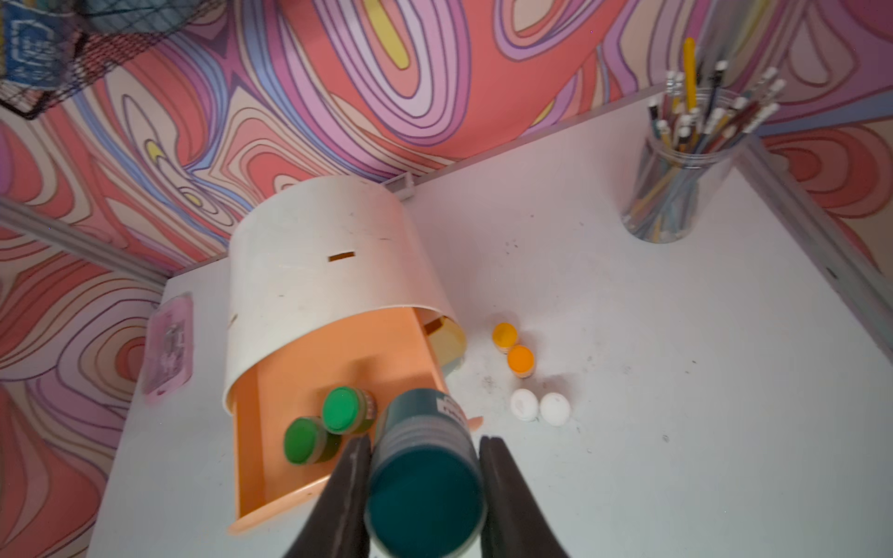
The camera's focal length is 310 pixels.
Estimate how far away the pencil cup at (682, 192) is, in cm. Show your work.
Real size ~ 8.3 cm
Endpoints: (636, 178), (708, 200)
Size in the image = sqrt((708 - 636)**2 + (200 - 178)**2) = 75 px
Distance = focal length * real size / size in the image = 310 * 8.3 / 75 = 34.3 cm
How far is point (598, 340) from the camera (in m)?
0.396
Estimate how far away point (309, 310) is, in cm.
24.9
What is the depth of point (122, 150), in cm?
53.5
